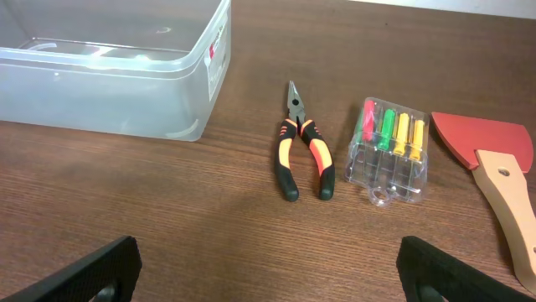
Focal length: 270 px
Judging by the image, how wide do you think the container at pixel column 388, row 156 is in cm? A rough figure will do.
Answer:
7cm.
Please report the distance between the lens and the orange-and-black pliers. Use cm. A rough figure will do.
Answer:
28cm.
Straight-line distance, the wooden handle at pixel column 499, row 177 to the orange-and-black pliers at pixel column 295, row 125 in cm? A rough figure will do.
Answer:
19cm.
